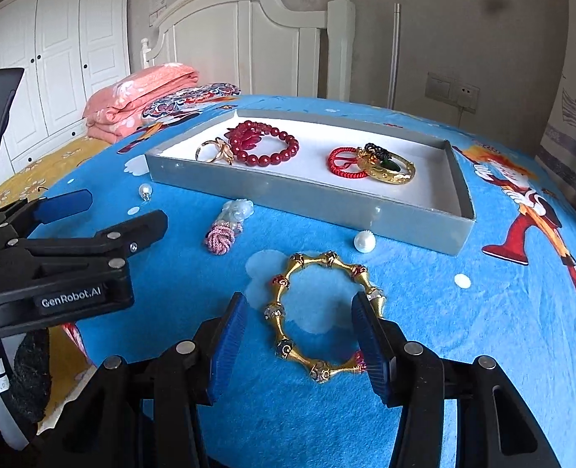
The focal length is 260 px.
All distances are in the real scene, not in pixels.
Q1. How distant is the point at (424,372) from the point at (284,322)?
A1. Approx. 8 cm

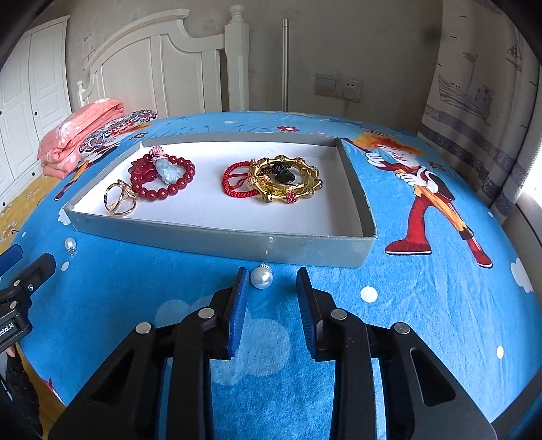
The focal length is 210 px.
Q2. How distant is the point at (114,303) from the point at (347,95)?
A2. Approx. 84 cm

